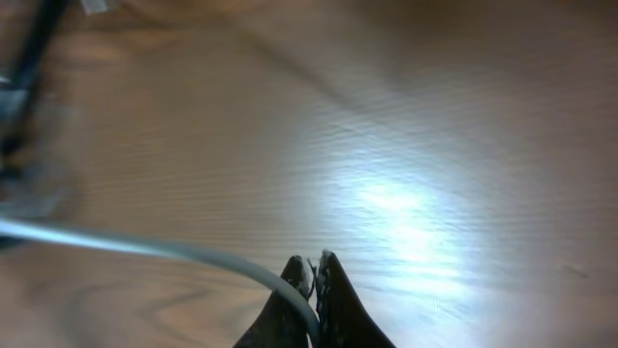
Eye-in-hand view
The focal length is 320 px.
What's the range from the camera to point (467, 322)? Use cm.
18.4 cm.

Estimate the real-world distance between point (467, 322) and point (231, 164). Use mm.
169 mm.

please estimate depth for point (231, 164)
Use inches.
7.6 in.

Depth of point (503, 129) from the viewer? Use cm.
13.7 cm.

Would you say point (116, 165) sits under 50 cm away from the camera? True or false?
True.

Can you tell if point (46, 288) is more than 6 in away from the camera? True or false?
True.

